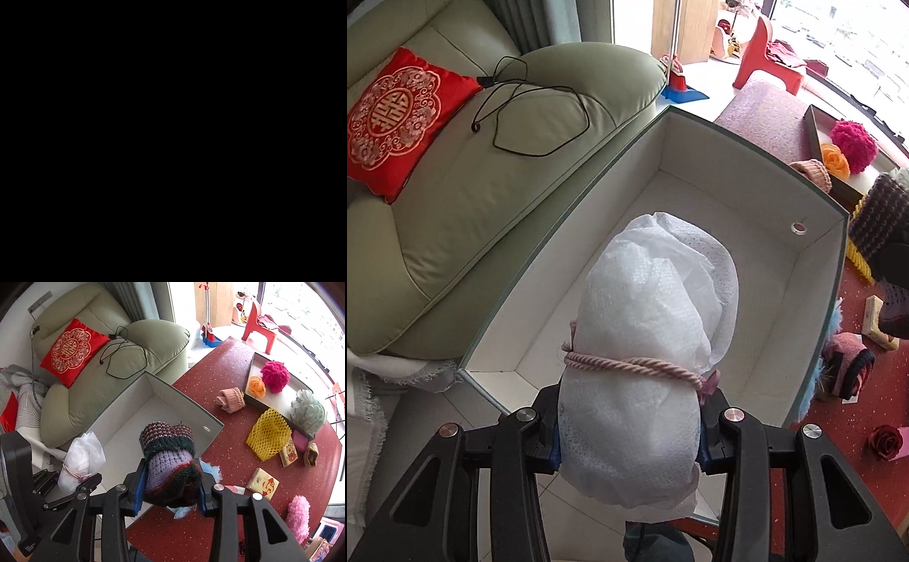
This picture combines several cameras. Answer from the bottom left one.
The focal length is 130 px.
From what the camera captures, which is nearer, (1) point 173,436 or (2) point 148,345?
(1) point 173,436

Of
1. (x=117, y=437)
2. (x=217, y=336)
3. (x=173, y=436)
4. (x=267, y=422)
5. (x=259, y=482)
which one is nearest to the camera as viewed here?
(x=173, y=436)

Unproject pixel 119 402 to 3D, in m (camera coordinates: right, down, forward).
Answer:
(-0.116, -0.044, 0.278)

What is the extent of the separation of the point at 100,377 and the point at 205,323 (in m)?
1.053

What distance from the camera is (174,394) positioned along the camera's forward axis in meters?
0.267

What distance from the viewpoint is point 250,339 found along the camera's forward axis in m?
1.204

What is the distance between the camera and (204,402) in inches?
13.43

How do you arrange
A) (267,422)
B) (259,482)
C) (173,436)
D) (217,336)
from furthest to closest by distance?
(217,336)
(267,422)
(259,482)
(173,436)

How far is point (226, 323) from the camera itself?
1325mm

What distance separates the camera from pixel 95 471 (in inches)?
5.97

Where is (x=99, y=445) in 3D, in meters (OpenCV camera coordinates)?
(-0.099, 0.031, 0.161)

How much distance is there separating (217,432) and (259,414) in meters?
0.176

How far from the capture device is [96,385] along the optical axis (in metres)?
0.535

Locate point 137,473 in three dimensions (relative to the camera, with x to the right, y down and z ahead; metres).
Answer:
(-0.026, 0.038, 0.091)

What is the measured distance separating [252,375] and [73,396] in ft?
2.634

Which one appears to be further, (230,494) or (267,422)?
(267,422)

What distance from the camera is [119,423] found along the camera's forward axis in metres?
0.320

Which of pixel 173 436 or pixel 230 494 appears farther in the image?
pixel 173 436

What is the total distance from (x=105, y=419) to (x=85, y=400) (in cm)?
37.5

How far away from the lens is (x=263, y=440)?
0.276 metres

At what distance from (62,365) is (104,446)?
2.273 ft

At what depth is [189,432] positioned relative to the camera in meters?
0.117

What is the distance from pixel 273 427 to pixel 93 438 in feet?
1.238
